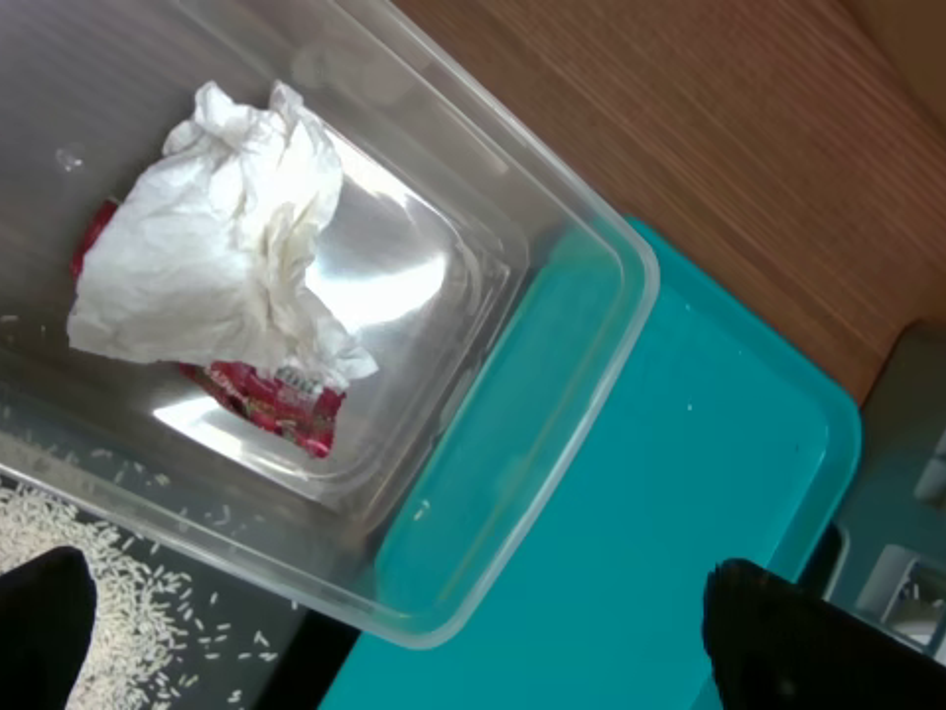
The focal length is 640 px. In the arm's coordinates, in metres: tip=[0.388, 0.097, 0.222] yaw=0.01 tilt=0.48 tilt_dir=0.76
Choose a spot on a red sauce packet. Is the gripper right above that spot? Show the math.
Red sauce packet: pixel (284, 403)
Going straight down, the gripper lands at: (244, 379)
Gap right in the image ≈ 0.017 m
Gap up in the image ≈ -0.011 m
Image right, in the arm's axes = (cos(yaw), sin(yaw)) = (cos(0.01), sin(0.01)) = (1.000, 0.010)
Image up, in the arm's axes = (-sin(yaw), cos(yaw)) = (-0.010, 1.000)
Move = gap right × image right + gap up × image up = 0.017 × (1.000, 0.010) + (-0.011) × (-0.010, 1.000) = (0.017, -0.011) m
Target = tip + move = (0.388, 0.097) + (0.017, -0.011) = (0.405, 0.086) m
Length of the move = √(0.017² + (-0.011)²) = 0.02025 m
Lined up (within 0.02 m)? 0.02025 ≥ 0.02, so no
